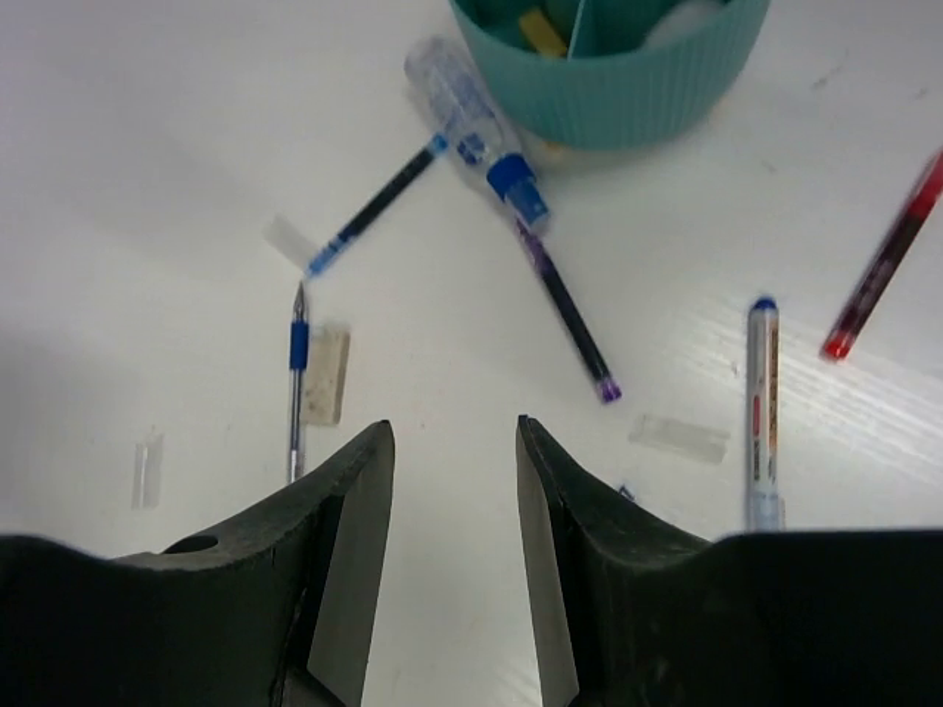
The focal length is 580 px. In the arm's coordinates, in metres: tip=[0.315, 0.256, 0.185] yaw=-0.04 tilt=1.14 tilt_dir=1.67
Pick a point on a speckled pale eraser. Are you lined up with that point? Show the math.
Speckled pale eraser: pixel (326, 374)
Where the gripper would land, going straight down: (550, 467)
Gap right in the picture ~ -0.127 m
Gap up in the picture ~ 0.055 m
Picture right, in the arm's axes = (cos(yaw), sin(yaw)) = (cos(-0.04), sin(-0.04)) = (0.999, -0.040)
Picture up, in the arm's axes = (-sin(yaw), cos(yaw)) = (0.040, 0.999)
Move = gap right * picture right + gap up * picture up = -0.127 * (0.999, -0.040) + 0.055 * (0.040, 0.999) = (-0.125, 0.060) m
New position = tip + move = (0.315, 0.256) + (-0.125, 0.060) = (0.190, 0.316) m
Length of the move = sqrt((-0.125)**2 + 0.060**2) = 0.139 m
Lined up (within 0.02 m)? 0.139 >= 0.02, so no
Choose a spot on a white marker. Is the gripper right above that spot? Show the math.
White marker: pixel (763, 315)
Where the gripper would land, going straight down: (550, 467)
Gap right in the picture ~ 0.105 m
Gap up in the picture ~ 0.067 m
Picture right, in the arm's axes = (cos(yaw), sin(yaw)) = (cos(-0.04), sin(-0.04)) = (0.999, -0.040)
Picture up, in the arm's axes = (-sin(yaw), cos(yaw)) = (0.040, 0.999)
Move = gap right * picture right + gap up * picture up = 0.105 * (0.999, -0.040) + 0.067 * (0.040, 0.999) = (0.108, 0.063) m
New position = tip + move = (0.315, 0.256) + (0.108, 0.063) = (0.423, 0.319) m
Length of the move = sqrt(0.108**2 + 0.063**2) = 0.125 m
Lined up (within 0.02 m)? 0.125 >= 0.02, so no
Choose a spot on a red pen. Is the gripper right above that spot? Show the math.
Red pen: pixel (902, 236)
Where the gripper would land, going straight down: (550, 467)
Gap right in the picture ~ 0.169 m
Gap up in the picture ~ 0.100 m
Picture right, in the arm's axes = (cos(yaw), sin(yaw)) = (cos(-0.04), sin(-0.04)) = (0.999, -0.040)
Picture up, in the arm's axes = (-sin(yaw), cos(yaw)) = (0.040, 0.999)
Move = gap right * picture right + gap up * picture up = 0.169 * (0.999, -0.040) + 0.100 * (0.040, 0.999) = (0.173, 0.093) m
New position = tip + move = (0.315, 0.256) + (0.173, 0.093) = (0.488, 0.349) m
Length of the move = sqrt(0.173**2 + 0.093**2) = 0.196 m
Lined up (within 0.02 m)? 0.196 >= 0.02, so no
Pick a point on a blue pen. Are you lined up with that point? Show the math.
Blue pen: pixel (404, 177)
Where the gripper would land, going straight down: (550, 467)
Gap right in the picture ~ -0.077 m
Gap up in the picture ~ 0.168 m
Picture right, in the arm's axes = (cos(yaw), sin(yaw)) = (cos(-0.04), sin(-0.04)) = (0.999, -0.040)
Picture up, in the arm's axes = (-sin(yaw), cos(yaw)) = (0.040, 0.999)
Move = gap right * picture right + gap up * picture up = -0.077 * (0.999, -0.040) + 0.168 * (0.040, 0.999) = (-0.070, 0.171) m
New position = tip + move = (0.315, 0.256) + (-0.070, 0.171) = (0.245, 0.427) m
Length of the move = sqrt((-0.070)**2 + 0.171**2) = 0.185 m
Lined up (within 0.02 m)? 0.185 >= 0.02, so no
